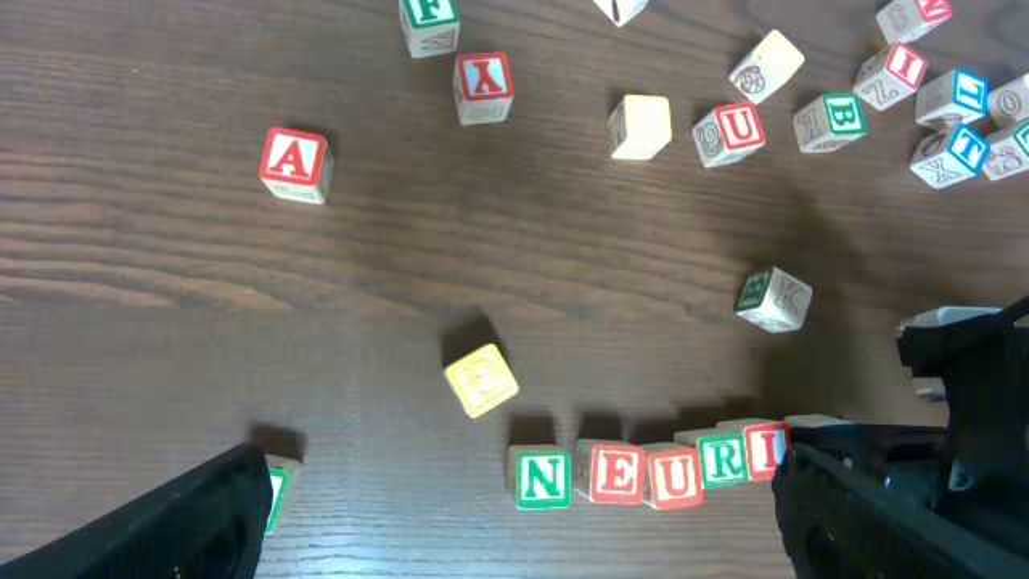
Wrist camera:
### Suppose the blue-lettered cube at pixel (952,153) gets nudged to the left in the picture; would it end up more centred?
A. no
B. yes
B

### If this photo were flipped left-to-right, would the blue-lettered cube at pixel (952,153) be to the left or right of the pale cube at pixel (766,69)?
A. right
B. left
B

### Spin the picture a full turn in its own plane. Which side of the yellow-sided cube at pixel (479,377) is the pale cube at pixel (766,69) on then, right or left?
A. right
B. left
A

